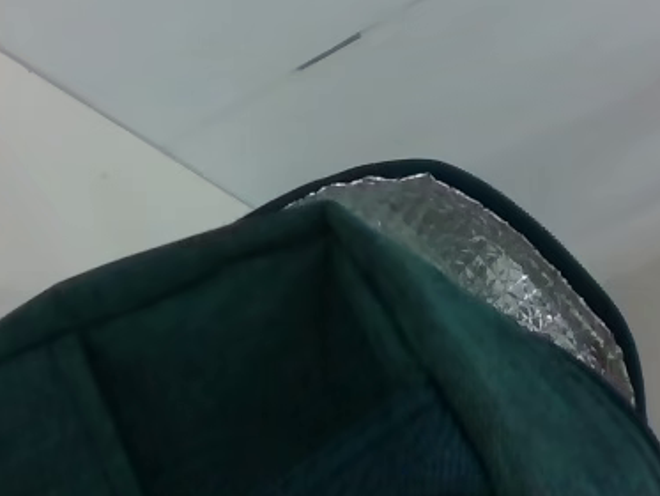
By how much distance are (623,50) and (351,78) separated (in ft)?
0.755

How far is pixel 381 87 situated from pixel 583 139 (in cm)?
29.8

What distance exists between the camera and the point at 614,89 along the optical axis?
0.842 meters

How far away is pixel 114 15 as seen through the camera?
1.672 ft

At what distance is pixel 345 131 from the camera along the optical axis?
72.9 cm

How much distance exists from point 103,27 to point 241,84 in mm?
118

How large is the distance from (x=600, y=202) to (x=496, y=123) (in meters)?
0.344

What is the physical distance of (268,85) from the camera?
629 millimetres

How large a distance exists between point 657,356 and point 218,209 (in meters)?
0.933

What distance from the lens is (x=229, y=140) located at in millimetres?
678

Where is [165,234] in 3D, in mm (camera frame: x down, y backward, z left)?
(-8, -609, 94)

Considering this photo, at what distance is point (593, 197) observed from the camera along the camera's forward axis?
109.2 centimetres

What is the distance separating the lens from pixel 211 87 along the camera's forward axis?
0.607m

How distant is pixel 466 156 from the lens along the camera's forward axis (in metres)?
0.856

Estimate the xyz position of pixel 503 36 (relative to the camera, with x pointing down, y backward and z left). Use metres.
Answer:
(-0.133, -0.682, -0.109)

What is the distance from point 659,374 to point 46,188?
117.0cm

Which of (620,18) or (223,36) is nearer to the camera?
(223,36)

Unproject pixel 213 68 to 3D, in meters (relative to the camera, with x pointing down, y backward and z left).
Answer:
(-0.099, -0.589, 0.064)

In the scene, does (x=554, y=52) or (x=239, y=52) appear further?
(x=554, y=52)

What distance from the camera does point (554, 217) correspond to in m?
1.107

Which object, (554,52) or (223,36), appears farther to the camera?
(554,52)
